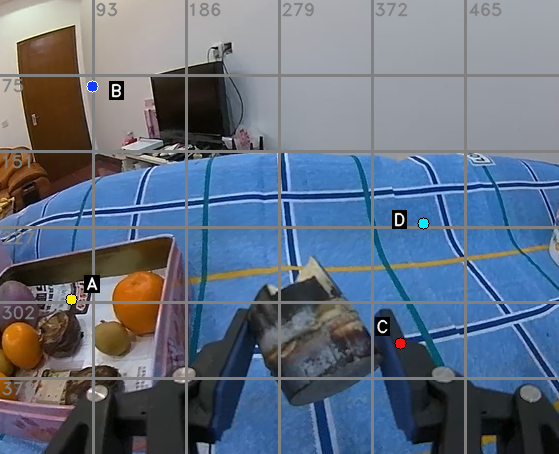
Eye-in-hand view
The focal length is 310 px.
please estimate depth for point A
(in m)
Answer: 0.228m
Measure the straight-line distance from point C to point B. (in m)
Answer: 4.234m
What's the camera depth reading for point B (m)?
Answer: 3.034m
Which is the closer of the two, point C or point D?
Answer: point C
